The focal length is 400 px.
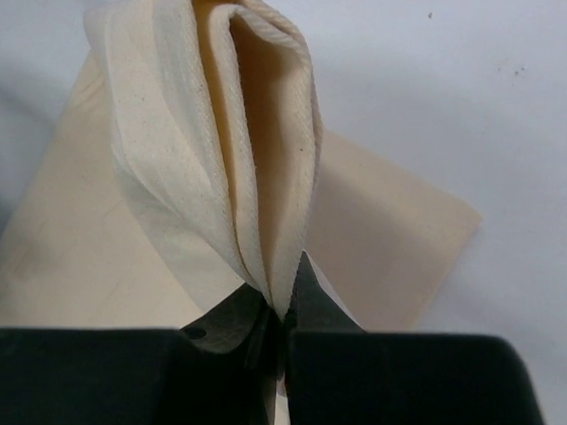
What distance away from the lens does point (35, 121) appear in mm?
320

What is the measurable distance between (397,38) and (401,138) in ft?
0.251

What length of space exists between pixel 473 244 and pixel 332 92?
16.3 centimetres

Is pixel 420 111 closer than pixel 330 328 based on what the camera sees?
No

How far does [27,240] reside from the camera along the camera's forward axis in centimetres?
32.6

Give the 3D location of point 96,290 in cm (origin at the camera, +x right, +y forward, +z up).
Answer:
(-15.0, 32.6, -6.3)

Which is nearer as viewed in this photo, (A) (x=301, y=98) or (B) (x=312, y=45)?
(A) (x=301, y=98)

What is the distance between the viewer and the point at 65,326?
0.329 m

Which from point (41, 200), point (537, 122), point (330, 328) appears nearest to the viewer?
point (330, 328)

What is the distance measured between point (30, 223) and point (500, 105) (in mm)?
383

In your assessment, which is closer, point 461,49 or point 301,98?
point 301,98

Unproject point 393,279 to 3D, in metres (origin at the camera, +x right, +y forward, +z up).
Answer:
(0.087, 0.313, -0.053)

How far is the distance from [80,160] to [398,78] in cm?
25.8

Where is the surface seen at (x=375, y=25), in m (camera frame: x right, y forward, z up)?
(0.071, 0.302, 0.144)

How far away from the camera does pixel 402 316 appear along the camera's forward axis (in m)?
0.314

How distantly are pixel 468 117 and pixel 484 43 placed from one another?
0.059 meters

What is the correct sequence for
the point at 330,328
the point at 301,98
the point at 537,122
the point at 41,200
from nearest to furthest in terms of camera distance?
the point at 330,328
the point at 301,98
the point at 537,122
the point at 41,200

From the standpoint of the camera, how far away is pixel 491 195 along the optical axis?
30.4 centimetres

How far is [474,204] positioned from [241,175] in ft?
0.852

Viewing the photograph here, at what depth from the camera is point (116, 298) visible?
325mm

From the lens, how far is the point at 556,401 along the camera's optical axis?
311 mm

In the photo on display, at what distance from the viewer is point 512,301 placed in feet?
1.011

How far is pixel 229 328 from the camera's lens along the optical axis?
79 millimetres
